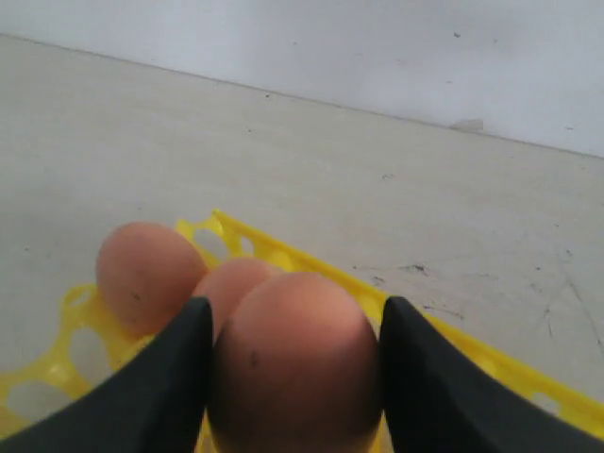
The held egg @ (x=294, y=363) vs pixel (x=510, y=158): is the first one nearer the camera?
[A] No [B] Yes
[B] Yes
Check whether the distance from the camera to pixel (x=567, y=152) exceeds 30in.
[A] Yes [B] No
[B] No
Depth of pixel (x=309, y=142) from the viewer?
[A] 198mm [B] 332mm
[B] 332mm
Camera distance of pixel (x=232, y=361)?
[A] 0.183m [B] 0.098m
[B] 0.098m
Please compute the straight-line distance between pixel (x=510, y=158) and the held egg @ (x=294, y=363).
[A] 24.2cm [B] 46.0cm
[A] 24.2cm
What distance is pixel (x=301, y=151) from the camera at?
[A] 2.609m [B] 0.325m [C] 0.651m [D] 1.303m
[B] 0.325m
